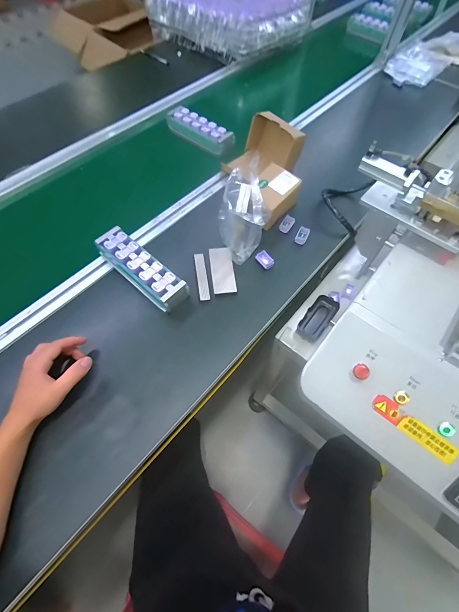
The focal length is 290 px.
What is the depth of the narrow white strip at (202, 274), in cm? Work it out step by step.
Opposite edges: (198, 254), (205, 301)
Actual span ≈ 9.2 cm
Apparent span = √((205 - 198)² + (301 - 254)²) = 48 px
Distance = focal length × actual span / apparent span = 290 × 9.2 / 48 = 55.6 cm
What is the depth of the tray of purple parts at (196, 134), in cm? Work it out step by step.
Opposite edges: (167, 113), (232, 148)
Actual span ≈ 19.8 cm
Apparent span = √((232 - 167)² + (148 - 113)²) = 74 px
Distance = focal length × actual span / apparent span = 290 × 19.8 / 74 = 77.6 cm
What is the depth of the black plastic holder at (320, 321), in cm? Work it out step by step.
Opposite edges: (331, 297), (303, 338)
Actual span ≈ 10.8 cm
Apparent span = √((331 - 303)² + (338 - 297)²) = 50 px
Distance = focal length × actual span / apparent span = 290 × 10.8 / 50 = 62.6 cm
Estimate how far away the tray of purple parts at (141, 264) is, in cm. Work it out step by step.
Opposite edges: (102, 234), (180, 302)
Actual span ≈ 19.2 cm
Apparent span = √((180 - 102)² + (302 - 234)²) = 103 px
Distance = focal length × actual span / apparent span = 290 × 19.2 / 103 = 54.1 cm
